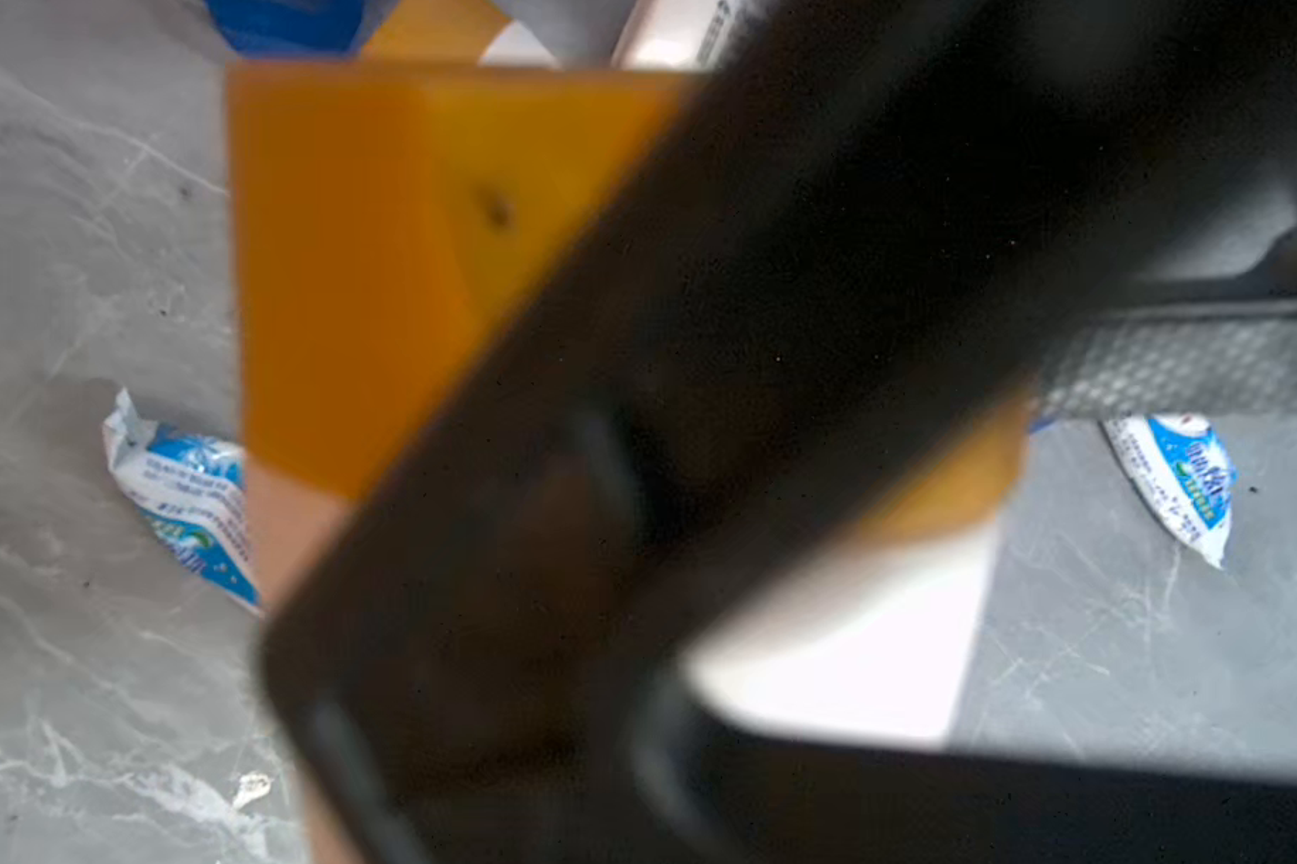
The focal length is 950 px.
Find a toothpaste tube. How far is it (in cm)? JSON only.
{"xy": [184, 475], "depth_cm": 18.0}
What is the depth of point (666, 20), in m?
0.21
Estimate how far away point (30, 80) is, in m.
0.19
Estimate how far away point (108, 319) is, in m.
0.19
